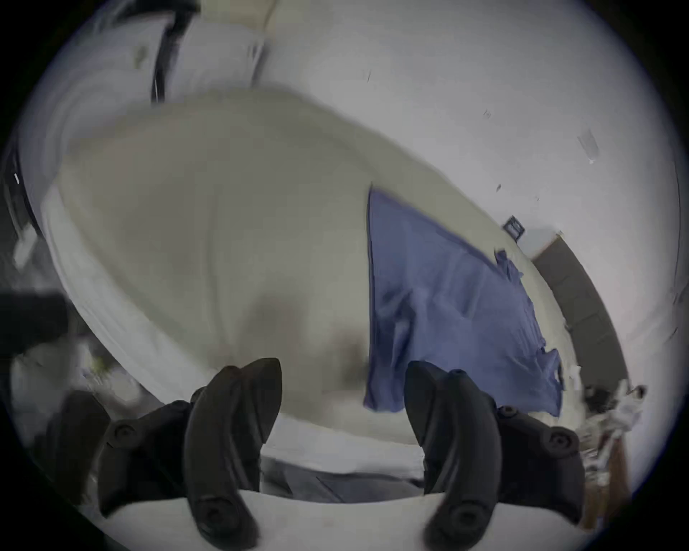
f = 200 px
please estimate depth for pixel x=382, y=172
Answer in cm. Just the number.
48.4
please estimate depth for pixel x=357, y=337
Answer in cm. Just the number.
20.9
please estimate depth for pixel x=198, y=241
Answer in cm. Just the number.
18.2
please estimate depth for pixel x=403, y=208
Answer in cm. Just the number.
40.0
